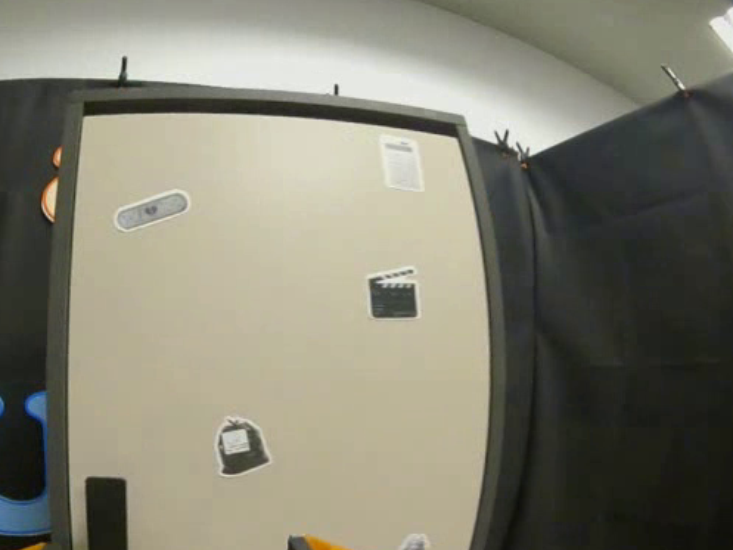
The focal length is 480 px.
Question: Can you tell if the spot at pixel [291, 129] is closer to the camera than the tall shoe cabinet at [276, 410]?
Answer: no

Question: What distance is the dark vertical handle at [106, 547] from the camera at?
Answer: about 25.1 centimetres

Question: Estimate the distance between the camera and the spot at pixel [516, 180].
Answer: about 143.5 centimetres

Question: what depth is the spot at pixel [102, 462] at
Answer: about 27.2 centimetres

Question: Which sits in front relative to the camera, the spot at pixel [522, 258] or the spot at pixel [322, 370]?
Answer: the spot at pixel [322, 370]

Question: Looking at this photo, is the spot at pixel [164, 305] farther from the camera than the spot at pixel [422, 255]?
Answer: no

